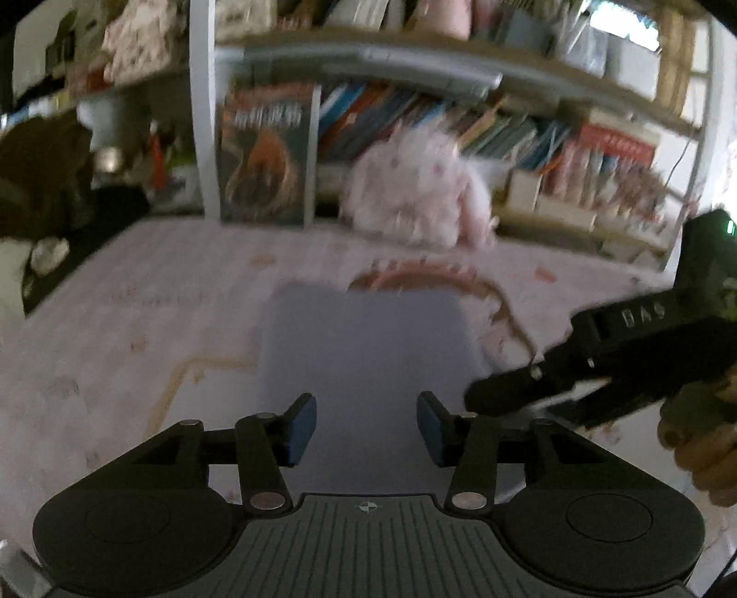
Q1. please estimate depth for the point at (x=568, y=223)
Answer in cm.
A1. 53.7 cm

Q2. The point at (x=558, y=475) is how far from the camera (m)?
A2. 0.062 m

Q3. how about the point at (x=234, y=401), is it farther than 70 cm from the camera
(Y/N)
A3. N

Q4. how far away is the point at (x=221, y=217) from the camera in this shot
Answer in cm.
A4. 54.0 cm

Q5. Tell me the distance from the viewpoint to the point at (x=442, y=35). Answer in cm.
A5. 36.7 cm

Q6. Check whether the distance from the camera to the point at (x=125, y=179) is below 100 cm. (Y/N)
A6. Y

